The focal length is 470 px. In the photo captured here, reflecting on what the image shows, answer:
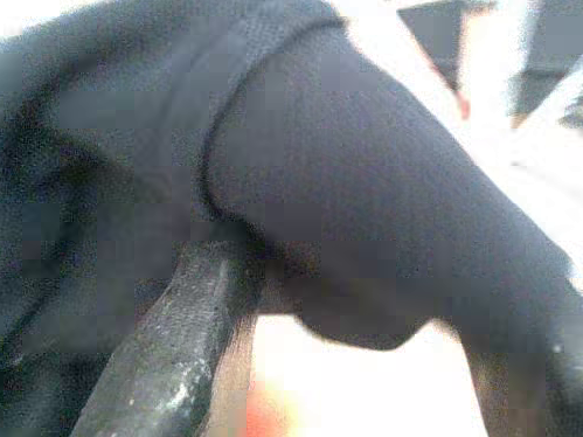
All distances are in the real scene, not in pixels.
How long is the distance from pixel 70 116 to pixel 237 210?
0.099 ft

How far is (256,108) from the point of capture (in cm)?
6.1

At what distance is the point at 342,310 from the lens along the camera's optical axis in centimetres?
9.0

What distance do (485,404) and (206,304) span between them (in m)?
0.049

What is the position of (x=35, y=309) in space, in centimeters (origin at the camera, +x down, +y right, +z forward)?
(1.9, -5.5, 10.4)

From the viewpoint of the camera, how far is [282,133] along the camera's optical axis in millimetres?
61

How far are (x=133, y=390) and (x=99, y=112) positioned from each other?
0.132 ft

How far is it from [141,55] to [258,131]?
2.3 centimetres

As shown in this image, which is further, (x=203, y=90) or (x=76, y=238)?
(x=76, y=238)

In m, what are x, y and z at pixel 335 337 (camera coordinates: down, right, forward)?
(0.025, 0.009, 0.097)

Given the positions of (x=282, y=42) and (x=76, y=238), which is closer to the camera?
(x=282, y=42)

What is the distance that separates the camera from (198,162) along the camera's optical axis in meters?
0.066

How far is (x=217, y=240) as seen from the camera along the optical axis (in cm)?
7.3

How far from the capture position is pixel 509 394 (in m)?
0.067

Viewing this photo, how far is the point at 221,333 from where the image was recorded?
6.2 centimetres

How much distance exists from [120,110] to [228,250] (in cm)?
2.6

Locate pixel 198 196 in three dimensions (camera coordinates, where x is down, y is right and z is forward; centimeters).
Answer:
(-0.3, -1.4, 7.1)

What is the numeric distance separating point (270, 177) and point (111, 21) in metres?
0.034

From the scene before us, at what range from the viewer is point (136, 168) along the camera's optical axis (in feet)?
0.241

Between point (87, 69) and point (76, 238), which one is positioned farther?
point (76, 238)

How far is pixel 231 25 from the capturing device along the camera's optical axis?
0.065 metres
